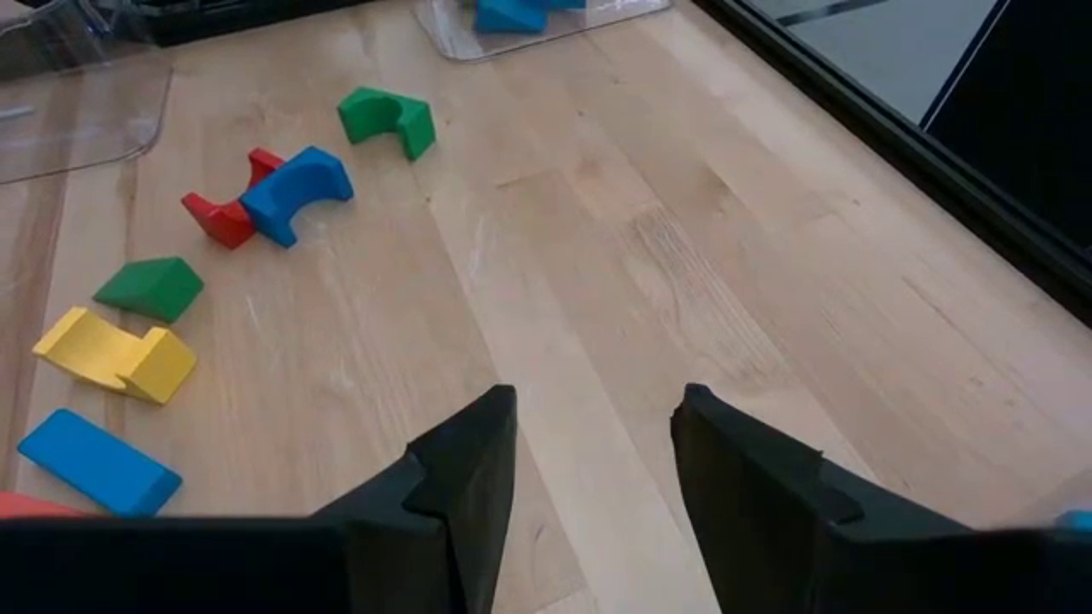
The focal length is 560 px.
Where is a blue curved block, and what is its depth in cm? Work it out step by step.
Pixel: (309, 179)
Edge pixels: (257, 227), (342, 164)
Size in the image = √((342 − 257)² + (227 − 164)²) = 106 px
Real size ≈ 6.6 cm
Distance = focal length × real size / size in the image = 560 × 6.6 / 106 = 34.9 cm
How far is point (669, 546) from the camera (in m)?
0.24
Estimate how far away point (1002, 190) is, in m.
0.33
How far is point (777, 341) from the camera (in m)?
0.29
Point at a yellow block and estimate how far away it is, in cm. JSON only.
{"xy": [133, 365], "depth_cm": 26.7}
